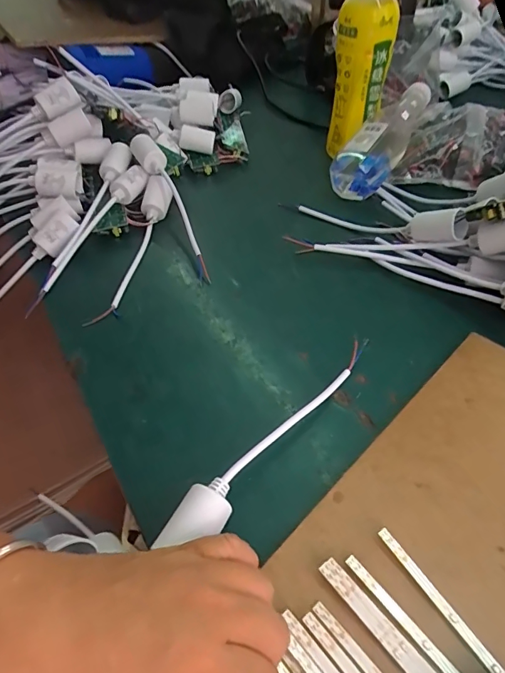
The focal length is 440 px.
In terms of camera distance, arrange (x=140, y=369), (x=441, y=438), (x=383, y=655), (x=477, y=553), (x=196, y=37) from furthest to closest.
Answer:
(x=196, y=37)
(x=140, y=369)
(x=441, y=438)
(x=477, y=553)
(x=383, y=655)

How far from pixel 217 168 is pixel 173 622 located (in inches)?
20.01

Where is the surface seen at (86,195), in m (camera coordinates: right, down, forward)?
(-0.189, -0.160, 0.500)

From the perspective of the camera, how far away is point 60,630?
6.62 inches

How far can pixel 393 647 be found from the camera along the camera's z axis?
218 millimetres

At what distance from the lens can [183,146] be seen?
0.55 metres

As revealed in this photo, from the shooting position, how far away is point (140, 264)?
17.31 inches

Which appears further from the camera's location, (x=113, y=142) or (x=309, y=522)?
(x=113, y=142)

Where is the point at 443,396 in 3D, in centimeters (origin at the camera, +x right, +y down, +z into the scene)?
(13.8, 4.4, 31.7)

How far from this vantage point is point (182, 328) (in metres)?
0.38

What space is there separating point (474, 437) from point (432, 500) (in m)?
0.06

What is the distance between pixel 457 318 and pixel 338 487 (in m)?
0.19

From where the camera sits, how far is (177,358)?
0.36 metres

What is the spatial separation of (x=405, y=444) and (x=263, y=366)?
0.12 m

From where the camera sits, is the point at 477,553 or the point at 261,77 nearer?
the point at 477,553

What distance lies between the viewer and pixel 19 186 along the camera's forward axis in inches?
20.13

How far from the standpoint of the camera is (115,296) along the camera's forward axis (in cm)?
40.3

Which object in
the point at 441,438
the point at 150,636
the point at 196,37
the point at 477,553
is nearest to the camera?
the point at 150,636

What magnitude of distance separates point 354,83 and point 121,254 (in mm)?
324

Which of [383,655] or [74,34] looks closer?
[383,655]

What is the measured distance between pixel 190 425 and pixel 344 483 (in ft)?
0.37

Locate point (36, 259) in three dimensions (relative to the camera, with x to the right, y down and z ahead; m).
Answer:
(-0.219, -0.078, 0.446)

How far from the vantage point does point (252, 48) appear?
0.73 metres
